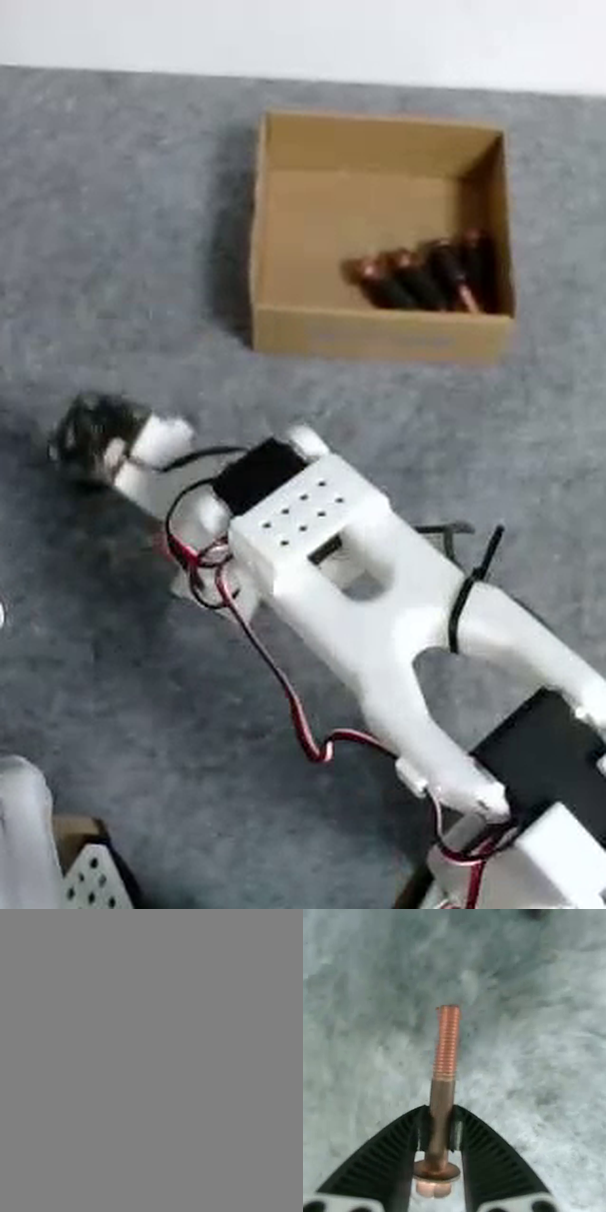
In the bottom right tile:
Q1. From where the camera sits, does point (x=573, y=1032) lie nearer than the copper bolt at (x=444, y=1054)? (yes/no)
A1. No

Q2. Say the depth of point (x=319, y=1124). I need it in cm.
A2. Approx. 15.5 centimetres

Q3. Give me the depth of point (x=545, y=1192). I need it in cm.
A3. Approx. 8.0 centimetres

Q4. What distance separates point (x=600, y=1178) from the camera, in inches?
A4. Approx. 6.8 inches

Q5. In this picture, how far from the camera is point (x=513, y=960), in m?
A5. Approx. 0.134 metres

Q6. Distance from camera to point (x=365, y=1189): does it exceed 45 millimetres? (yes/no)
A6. Yes

